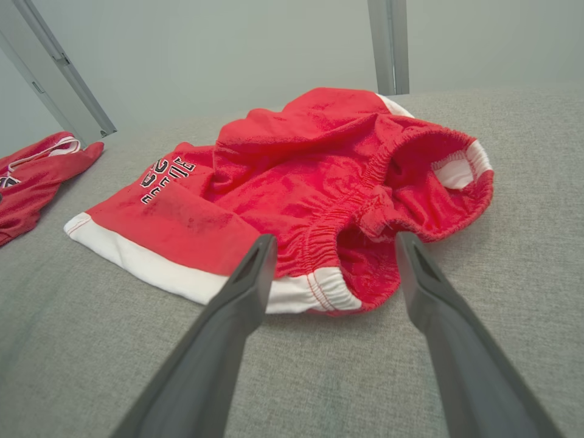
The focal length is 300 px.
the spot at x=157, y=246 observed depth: 9.6 inches.
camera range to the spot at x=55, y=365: 8.6 inches.
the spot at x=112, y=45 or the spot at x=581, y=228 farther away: The spot at x=112, y=45.
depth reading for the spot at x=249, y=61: 29.7 inches.
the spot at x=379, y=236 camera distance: 5.9 inches.
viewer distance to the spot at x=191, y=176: 10.9 inches.
